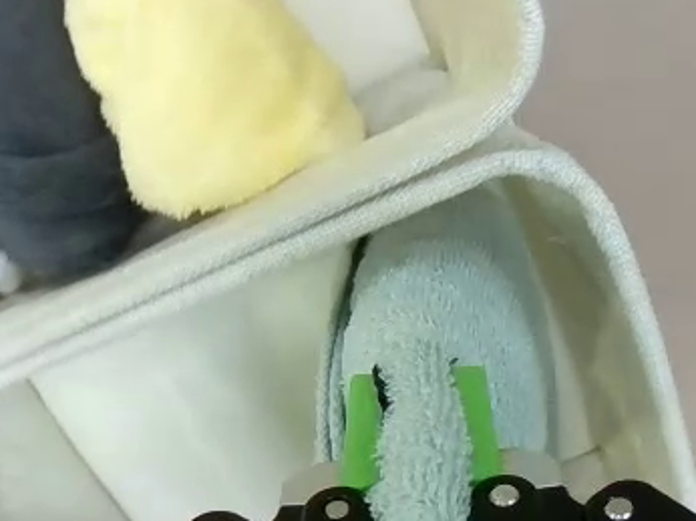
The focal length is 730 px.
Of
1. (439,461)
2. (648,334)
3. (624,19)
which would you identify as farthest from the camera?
(624,19)

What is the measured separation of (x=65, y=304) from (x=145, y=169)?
56mm

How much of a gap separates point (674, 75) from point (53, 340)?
28.3cm

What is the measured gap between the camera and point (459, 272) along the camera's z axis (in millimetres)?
187

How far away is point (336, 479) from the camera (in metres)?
0.120

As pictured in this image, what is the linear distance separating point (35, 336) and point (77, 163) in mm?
70

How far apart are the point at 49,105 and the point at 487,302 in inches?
6.40

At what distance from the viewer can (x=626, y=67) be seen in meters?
0.307

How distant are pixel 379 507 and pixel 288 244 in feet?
0.303

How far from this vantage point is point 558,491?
0.110m

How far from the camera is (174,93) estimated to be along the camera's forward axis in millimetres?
228

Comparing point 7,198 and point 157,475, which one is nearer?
point 7,198

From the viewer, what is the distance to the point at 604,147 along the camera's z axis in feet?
1.050

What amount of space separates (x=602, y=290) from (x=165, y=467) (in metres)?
0.255

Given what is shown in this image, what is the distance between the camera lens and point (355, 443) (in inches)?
5.06

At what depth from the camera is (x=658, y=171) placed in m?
0.324

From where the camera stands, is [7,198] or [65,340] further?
[7,198]

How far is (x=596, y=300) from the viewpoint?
0.235m

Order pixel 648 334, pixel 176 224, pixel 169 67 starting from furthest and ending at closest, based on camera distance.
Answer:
pixel 176 224
pixel 169 67
pixel 648 334

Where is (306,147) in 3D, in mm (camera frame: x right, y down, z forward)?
(-14, -38, 247)

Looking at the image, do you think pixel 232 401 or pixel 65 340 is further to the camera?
pixel 232 401

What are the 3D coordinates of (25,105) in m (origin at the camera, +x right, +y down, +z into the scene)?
(-0.112, -0.053, 0.232)

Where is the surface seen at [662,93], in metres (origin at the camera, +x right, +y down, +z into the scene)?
(0.147, -0.076, 0.311)
